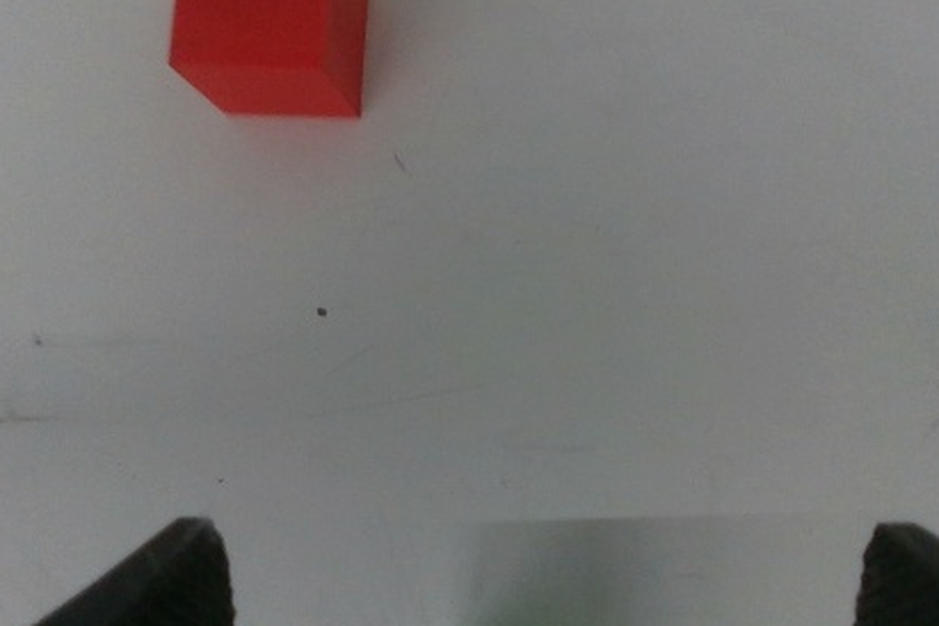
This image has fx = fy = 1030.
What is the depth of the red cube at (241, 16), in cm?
34.9
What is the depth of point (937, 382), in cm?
33.4
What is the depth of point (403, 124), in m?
0.367
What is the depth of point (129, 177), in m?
0.377
